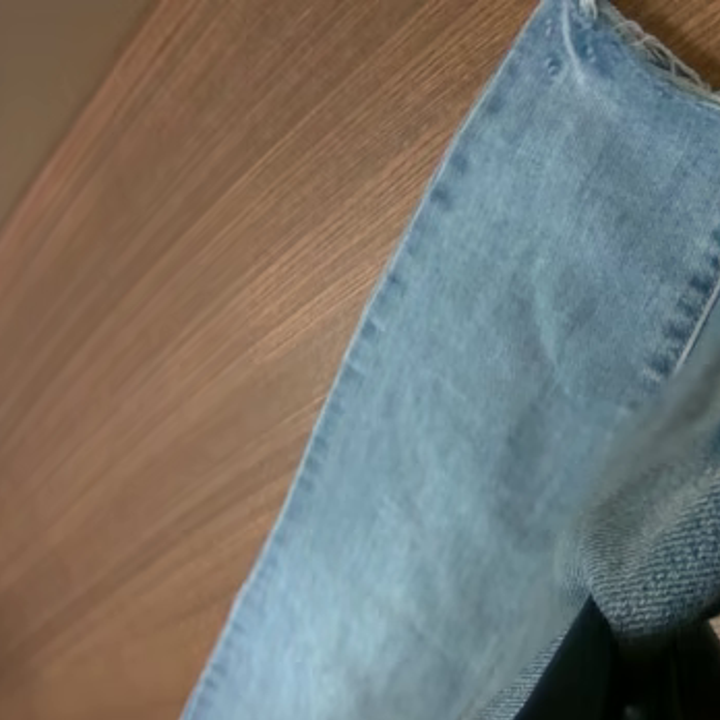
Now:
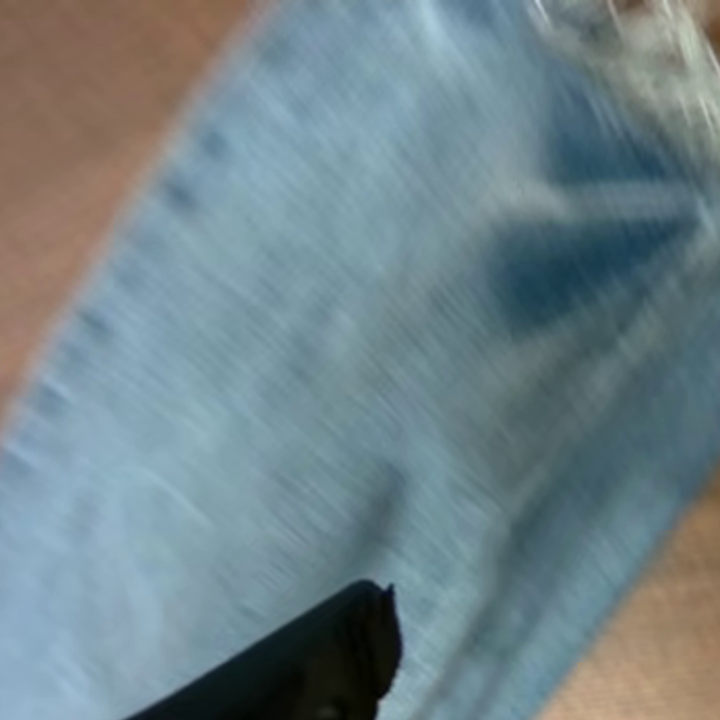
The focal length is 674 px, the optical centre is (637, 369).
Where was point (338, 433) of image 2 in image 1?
[538, 332]
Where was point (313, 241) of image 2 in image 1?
[519, 215]
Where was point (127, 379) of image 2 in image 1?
[415, 313]
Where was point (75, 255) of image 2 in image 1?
[385, 241]
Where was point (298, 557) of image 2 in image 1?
[517, 414]
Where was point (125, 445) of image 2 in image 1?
[414, 354]
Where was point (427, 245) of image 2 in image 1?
[585, 210]
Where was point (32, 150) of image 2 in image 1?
[361, 182]
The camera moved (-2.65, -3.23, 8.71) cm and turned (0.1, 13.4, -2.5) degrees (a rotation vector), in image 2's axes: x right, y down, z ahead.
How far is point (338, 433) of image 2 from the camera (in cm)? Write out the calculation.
Match in image 1: (538, 332)
Lens distortion: small
Corrected for the turn = (538, 332) rotated by (-0.1, -13.4, 2.5) degrees = (370, 323)
Parallax in y = 323 − 433 = -110 px
Pixels from centre = 323 − 369 = -46 px
Depth = (focal length × move down − pixels from centre × move ahead) / parallax = (674 × (-3.23) − (-46) × 8.71) / (-110) = (-2177.02 − (-400.66)) / (-110) = -1776.36 / (-110) = 16.1 cm
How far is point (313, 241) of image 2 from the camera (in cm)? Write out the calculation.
Match in image 1: (519, 215)
Lens distortion: small
Corrected for the turn = (519, 215) rotated by (-0.1, -13.4, 2.5) degrees = (354, 196)
Parallax in y = 196 − 241 = -45 px
Pixels from centre = 196 − 369 = -173 px
Depth = (focal length × move down − pixels from centre × move ahead) / parallax = (674 × (-3.23) − (-173) × 8.71) / (-45) = (-2177.02 − (-1506.83)) / (-45) = -670.19 / (-45) = 14.9 cm
